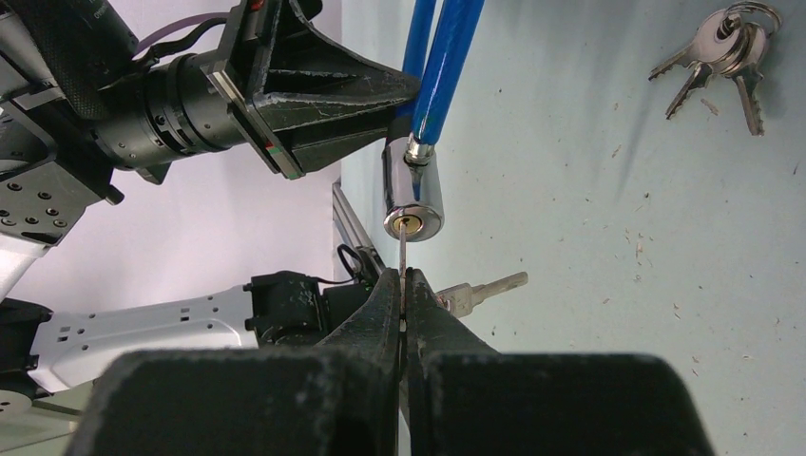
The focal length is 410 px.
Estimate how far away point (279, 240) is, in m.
0.77
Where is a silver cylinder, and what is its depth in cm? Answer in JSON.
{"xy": [412, 190], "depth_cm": 15.7}
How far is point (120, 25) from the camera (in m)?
0.22
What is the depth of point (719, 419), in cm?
13.3
